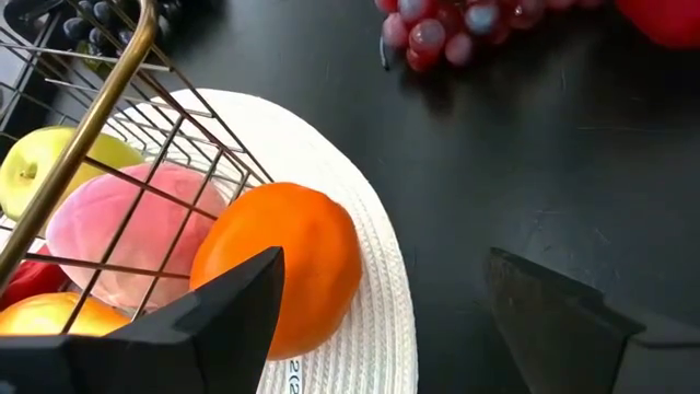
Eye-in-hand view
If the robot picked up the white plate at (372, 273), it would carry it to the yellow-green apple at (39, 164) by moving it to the left in the frame.
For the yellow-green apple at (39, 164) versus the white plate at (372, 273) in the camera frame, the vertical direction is up.
